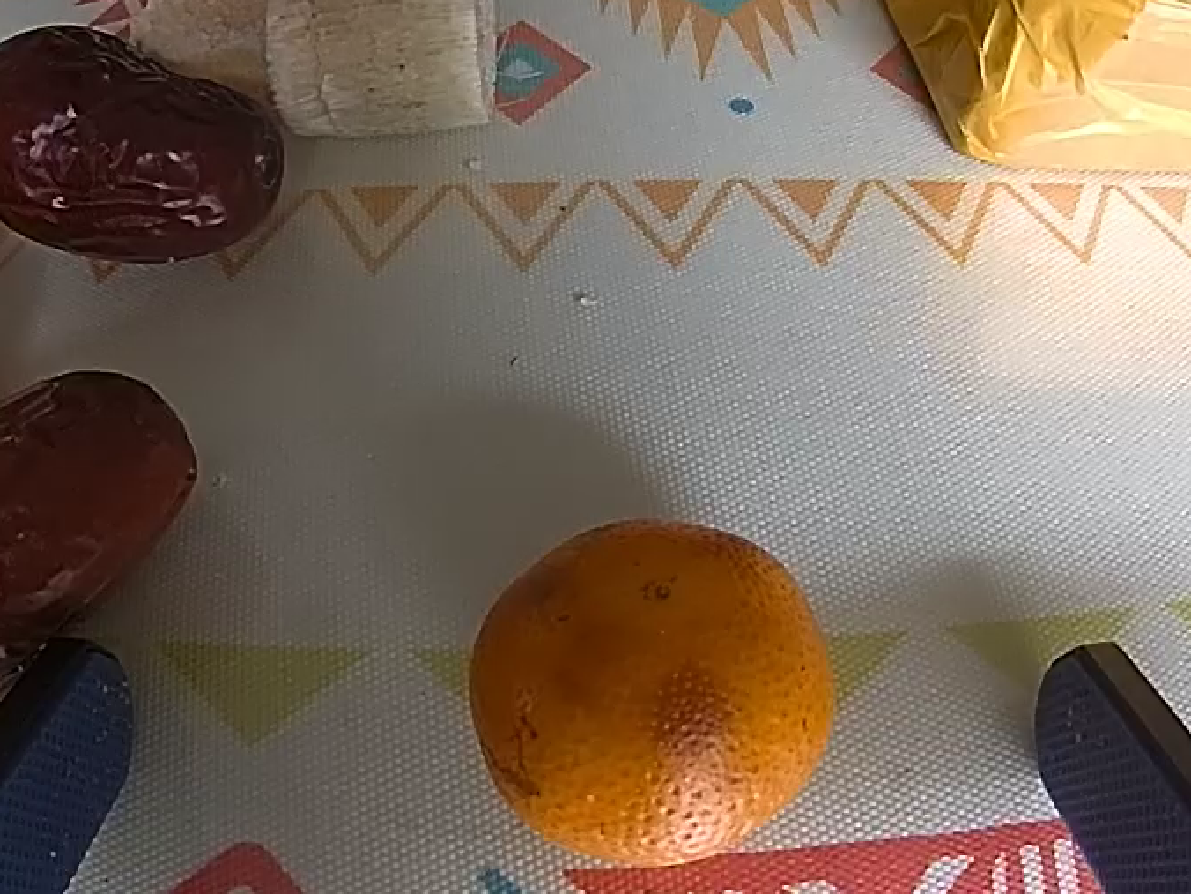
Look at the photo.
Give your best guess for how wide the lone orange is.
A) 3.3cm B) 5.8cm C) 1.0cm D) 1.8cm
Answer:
A
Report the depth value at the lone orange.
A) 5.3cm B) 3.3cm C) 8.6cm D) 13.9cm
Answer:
C
